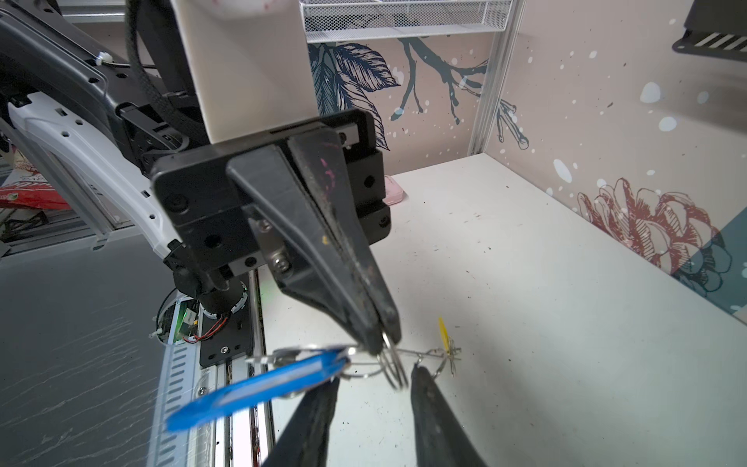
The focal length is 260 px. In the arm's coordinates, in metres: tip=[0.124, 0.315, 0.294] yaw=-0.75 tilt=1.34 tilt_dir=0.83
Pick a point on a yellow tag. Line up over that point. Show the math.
Yellow tag: at (442, 331)
Spot straight below the gripper: (369, 379)
Error right in the image ≈ 0.108 m
Error up in the image ≈ 0.174 m
Image right, in the arm's axes = (cos(yaw), sin(yaw)) = (cos(-0.75), sin(-0.75)) = (0.732, -0.682)
Image up, in the arm's axes = (-sin(yaw), cos(yaw)) = (0.682, 0.732)
Move = error right × image right + error up × image up = 0.108 × (0.732, -0.682) + 0.174 × (0.682, 0.732) = (0.198, 0.054) m
Target = tip + move = (0.124, 0.315) + (0.198, 0.054) = (0.322, 0.369) m
Length of the move = √(0.198² + 0.054²) = 0.205 m
Lined up before the move (within 0.02 m)? 0.205 ≥ 0.02, so no
